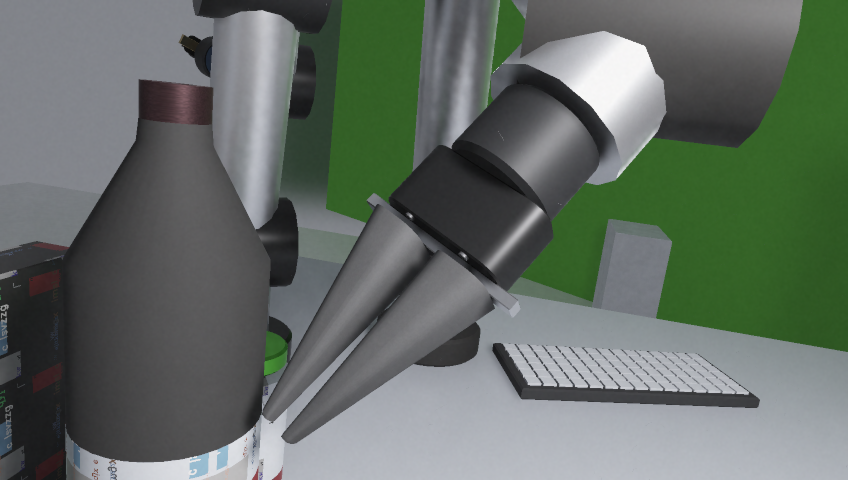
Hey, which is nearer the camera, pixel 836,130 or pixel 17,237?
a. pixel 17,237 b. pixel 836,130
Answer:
b.
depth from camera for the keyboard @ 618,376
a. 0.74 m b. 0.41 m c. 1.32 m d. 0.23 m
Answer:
a.
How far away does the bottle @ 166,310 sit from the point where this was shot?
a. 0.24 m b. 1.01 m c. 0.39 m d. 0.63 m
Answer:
a.
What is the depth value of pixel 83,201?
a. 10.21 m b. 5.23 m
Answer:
b.
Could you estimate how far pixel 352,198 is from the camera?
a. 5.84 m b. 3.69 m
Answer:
a.
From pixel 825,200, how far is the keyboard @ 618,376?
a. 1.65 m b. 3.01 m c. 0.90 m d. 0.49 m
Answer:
b.
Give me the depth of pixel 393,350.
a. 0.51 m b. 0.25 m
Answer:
b.
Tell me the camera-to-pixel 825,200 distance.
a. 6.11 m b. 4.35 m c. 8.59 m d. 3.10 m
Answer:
d.
